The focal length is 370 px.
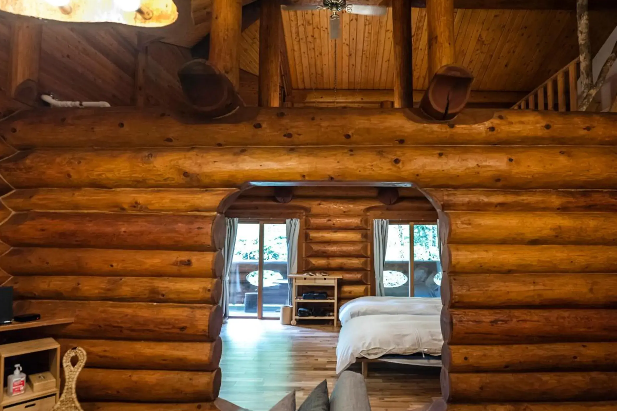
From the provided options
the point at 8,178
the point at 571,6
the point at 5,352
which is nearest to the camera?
the point at 5,352

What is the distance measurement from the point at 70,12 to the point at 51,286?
295cm

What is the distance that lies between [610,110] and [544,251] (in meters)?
2.31

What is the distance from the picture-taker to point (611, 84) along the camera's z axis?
14.0 ft

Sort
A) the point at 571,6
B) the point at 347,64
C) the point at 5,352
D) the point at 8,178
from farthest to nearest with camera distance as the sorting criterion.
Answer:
the point at 347,64
the point at 571,6
the point at 8,178
the point at 5,352

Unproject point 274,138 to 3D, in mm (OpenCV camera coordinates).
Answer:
(-306, -636, 3630)

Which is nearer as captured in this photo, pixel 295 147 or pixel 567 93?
pixel 295 147

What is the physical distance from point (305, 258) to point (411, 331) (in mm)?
3753

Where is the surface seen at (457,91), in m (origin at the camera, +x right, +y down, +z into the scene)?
(1.27, -0.96, 3.10)

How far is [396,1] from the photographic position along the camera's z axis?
5.08 m

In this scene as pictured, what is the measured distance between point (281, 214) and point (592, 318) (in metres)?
5.87

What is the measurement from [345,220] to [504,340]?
4.87 m

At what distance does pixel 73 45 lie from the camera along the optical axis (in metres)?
4.69

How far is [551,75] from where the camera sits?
7347mm

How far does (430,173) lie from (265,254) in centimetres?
643

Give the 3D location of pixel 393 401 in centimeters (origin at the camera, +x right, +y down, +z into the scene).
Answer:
(96, 220, 409)

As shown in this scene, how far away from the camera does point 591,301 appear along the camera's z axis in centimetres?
324

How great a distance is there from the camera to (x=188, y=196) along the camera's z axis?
3.66 meters

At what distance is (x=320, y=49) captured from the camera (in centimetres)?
731

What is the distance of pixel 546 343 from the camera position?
10.7ft

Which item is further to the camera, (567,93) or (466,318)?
(567,93)

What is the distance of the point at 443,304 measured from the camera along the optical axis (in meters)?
3.51

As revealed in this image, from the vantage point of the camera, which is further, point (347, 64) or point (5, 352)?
point (347, 64)
